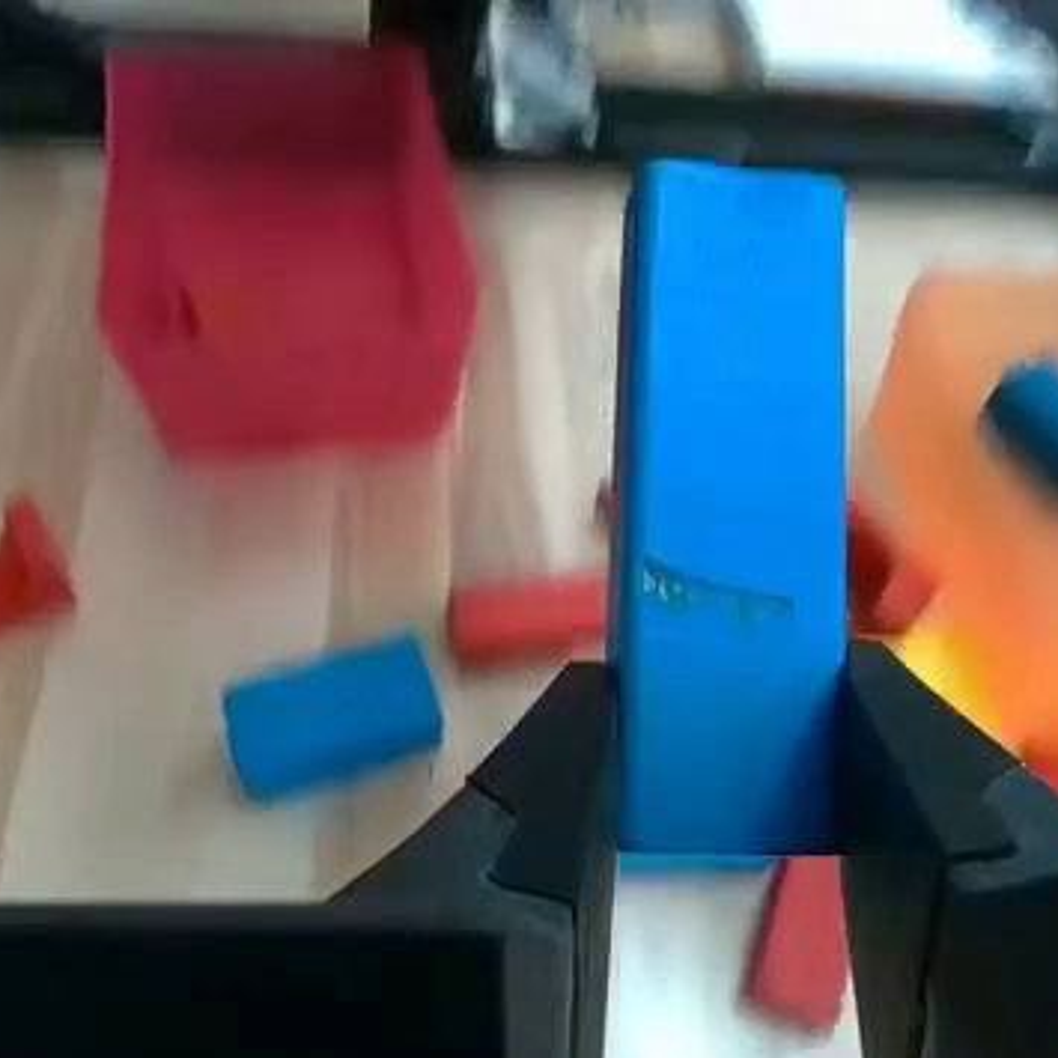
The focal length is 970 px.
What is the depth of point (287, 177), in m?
0.459
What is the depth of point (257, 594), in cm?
33.3
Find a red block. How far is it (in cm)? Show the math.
Location: (534, 615)
Endpoints: (524, 578), (532, 656)
Size in the image = sqrt((532 - 524)**2 + (656 - 578)**2) = 78 px
Real size ~ 2.7 cm
Depth = focal length * real size / size in the image = 970 * 2.7 / 78 = 33.6 cm
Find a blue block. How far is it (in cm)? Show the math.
Location: (728, 451)
Endpoints: (727, 168), (727, 853)
Size in the image = 853 - 168 = 685 px
Real size ~ 7.1 cm
Depth = focal length * real size / size in the image = 970 * 7.1 / 685 = 10.1 cm
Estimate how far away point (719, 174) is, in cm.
10.3
